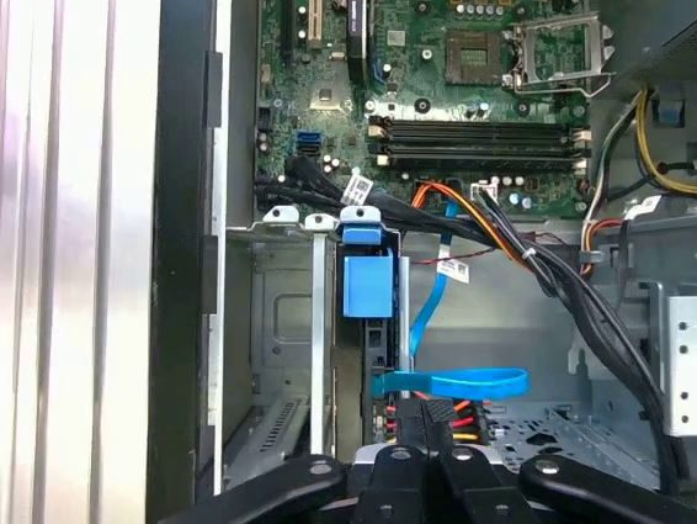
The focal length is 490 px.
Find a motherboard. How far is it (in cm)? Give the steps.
Location: (427, 56)
Opposite edges: (259, 66), (600, 75)
Size in pixels = sqrt((600 - 259)^2 + (75 - 66)^2) = 341 px
True size: about 24.3 cm
Depth = focal length * true size / size in pixels = 490 * 24.3 / 341 = 34.9 cm
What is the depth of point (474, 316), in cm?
37.3
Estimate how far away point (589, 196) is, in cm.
36.1
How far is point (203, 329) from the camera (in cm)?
19.3
